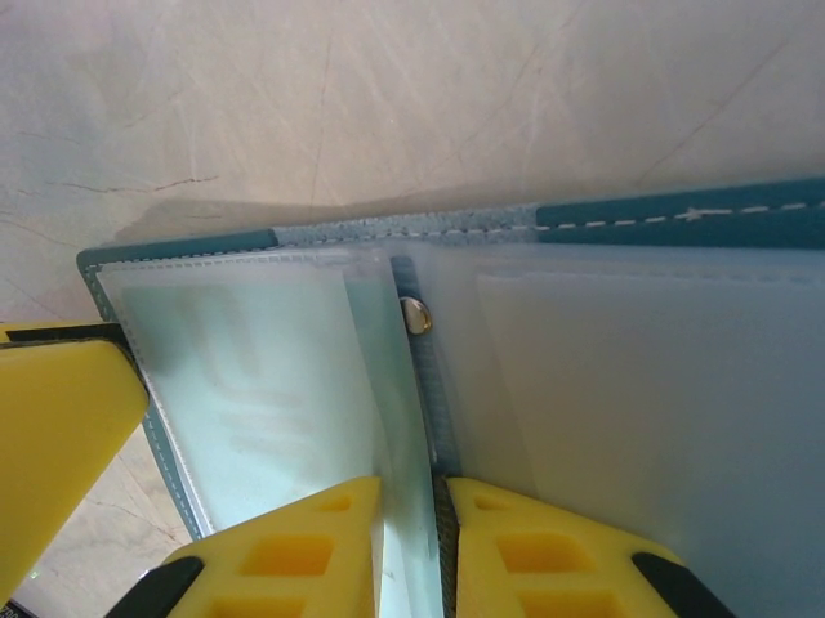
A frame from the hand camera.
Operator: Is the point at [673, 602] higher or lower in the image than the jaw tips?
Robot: lower
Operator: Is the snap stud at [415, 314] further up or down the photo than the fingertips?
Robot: up
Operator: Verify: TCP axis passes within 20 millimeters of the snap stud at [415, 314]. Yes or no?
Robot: no
